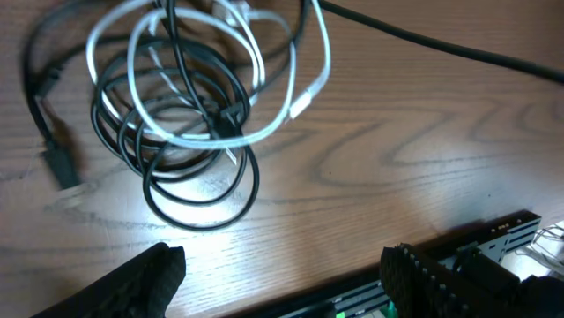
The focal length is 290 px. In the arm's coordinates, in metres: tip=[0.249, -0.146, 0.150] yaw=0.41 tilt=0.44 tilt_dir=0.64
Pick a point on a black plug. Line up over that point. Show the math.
Black plug: pixel (57, 157)
Going straight down, the gripper lands at: (203, 141)
Offset right in the image ≈ -0.097 m
Offset up in the image ≈ -0.005 m
Image right, in the arm's axes = (cos(yaw), sin(yaw)) = (cos(0.41), sin(0.41)) = (0.917, 0.399)
Image up, in the arm's axes = (-sin(yaw), cos(yaw)) = (-0.399, 0.917)
Move = offset right × image right + offset up × image up = -0.097 × (0.917, 0.399) + (-0.005) × (-0.399, 0.917) = (-0.087, -0.043) m
Goal = tip + move = (0.249, -0.146) + (-0.087, -0.043) = (0.162, -0.189) m
Length of the move = √((-0.087)² + (-0.043)²) = 0.097 m
Lined up to begin with (within 0.02 m)? 0.097 ≥ 0.02, so no
